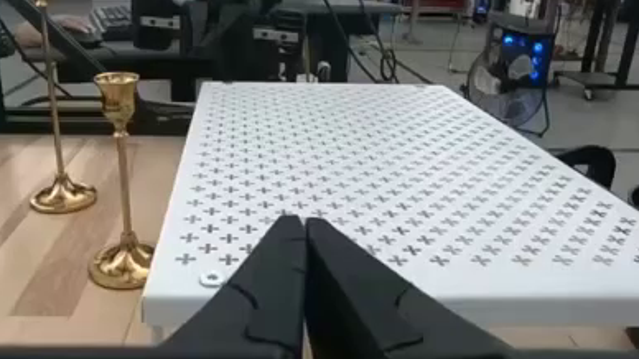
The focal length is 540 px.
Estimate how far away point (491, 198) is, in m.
0.257
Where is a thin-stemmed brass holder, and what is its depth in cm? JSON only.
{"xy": [122, 261], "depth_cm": 42.8}
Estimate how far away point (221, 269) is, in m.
0.193
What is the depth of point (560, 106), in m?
4.253
